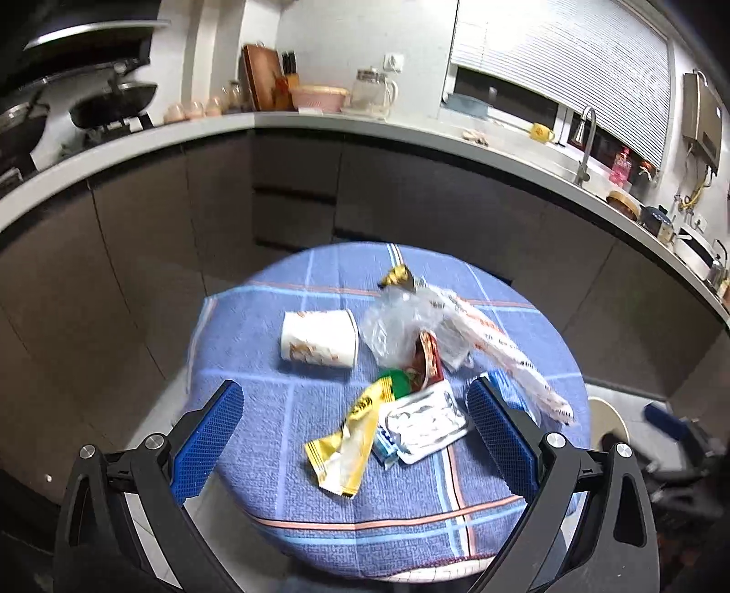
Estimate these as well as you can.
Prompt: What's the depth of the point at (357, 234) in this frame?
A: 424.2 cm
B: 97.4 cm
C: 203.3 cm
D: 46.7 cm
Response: B: 97.4 cm

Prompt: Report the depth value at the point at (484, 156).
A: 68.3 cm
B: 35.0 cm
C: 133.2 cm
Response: A: 68.3 cm

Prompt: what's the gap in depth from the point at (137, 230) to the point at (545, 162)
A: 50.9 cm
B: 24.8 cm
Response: A: 50.9 cm

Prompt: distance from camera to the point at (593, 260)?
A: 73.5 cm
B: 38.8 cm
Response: A: 73.5 cm

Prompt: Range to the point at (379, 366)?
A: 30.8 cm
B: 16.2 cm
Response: A: 30.8 cm

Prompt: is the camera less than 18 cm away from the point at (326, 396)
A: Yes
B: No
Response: B: No

